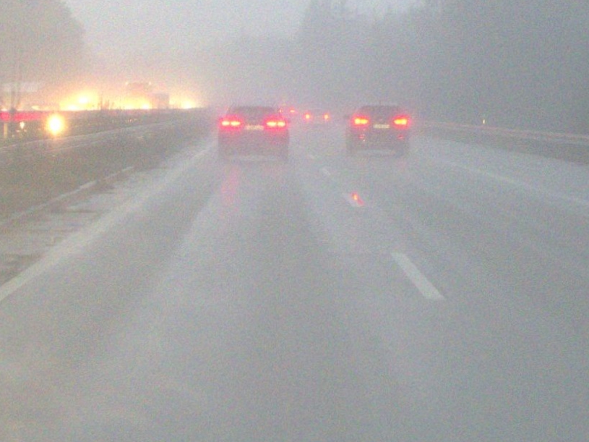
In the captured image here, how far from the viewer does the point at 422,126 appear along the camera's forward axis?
249 feet

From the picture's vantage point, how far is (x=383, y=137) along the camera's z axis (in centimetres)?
7586

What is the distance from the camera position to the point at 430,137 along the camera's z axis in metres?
76.0

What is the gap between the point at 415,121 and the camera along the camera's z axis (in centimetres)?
7594
